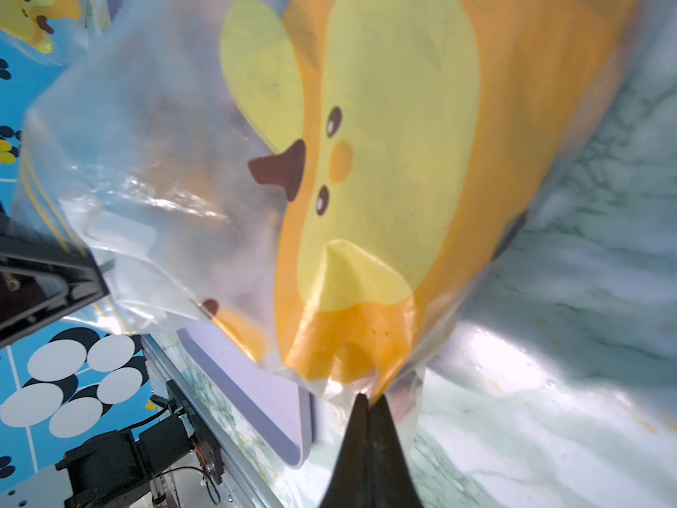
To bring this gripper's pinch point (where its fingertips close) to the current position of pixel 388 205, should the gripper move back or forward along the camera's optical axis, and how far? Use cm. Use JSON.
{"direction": "back", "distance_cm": 2.2}

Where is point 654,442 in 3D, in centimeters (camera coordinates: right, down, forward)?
(9.1, 5.1, 7.5)

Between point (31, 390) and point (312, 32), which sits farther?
point (31, 390)

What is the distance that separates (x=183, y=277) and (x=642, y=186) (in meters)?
0.15

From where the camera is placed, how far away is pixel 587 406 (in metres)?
0.08

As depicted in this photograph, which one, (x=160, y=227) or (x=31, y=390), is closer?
(x=160, y=227)

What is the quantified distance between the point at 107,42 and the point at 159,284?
3.24 inches

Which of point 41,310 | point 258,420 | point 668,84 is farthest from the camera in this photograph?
point 258,420

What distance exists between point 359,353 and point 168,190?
0.09m

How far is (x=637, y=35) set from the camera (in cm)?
6.0

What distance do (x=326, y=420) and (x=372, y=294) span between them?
14.0 cm

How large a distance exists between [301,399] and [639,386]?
0.547 feet

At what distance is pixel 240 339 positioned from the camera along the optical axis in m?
0.12

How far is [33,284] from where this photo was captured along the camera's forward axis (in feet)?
0.42

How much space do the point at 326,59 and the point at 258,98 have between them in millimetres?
32

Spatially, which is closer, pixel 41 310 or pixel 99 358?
pixel 41 310

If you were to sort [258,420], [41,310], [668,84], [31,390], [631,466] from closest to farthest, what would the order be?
[668,84] < [631,466] < [41,310] < [258,420] < [31,390]

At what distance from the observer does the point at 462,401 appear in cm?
11.5

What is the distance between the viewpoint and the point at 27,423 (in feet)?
1.97

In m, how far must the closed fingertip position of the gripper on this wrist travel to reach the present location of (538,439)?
0.07

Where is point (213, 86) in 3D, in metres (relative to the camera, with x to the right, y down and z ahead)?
(-0.044, -0.056, 0.104)

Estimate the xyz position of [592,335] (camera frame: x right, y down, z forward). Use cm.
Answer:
(7.7, 2.3, 8.0)

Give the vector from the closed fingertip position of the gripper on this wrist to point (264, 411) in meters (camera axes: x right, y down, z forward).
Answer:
(-0.071, 0.078, 0.158)

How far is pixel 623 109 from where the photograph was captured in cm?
6.6

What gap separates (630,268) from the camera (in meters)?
0.07

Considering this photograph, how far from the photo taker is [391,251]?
0.247ft

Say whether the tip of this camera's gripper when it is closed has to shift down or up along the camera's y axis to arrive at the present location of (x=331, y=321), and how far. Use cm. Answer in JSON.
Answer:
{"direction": "up", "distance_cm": 3.0}
